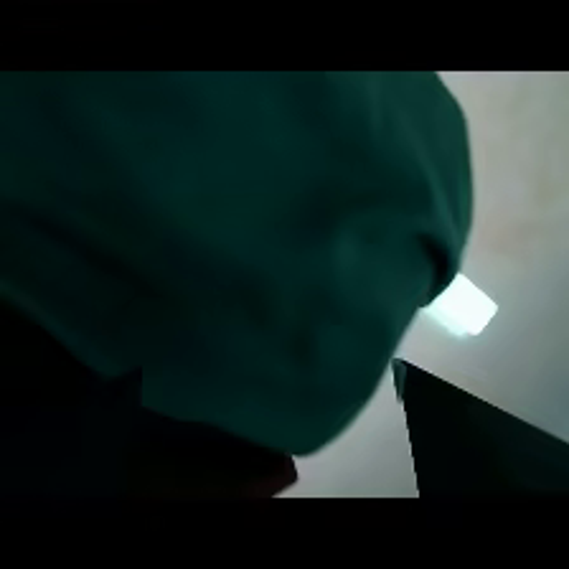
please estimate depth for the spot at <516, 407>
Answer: Roughly 344 mm
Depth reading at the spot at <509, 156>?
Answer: Roughly 314 mm
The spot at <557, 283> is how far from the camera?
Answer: Roughly 338 mm
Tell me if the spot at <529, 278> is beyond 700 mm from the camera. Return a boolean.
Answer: False
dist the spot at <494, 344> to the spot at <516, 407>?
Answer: Roughly 42 mm
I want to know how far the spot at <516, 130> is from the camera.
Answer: Roughly 313 mm
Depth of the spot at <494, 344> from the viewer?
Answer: Roughly 334 mm
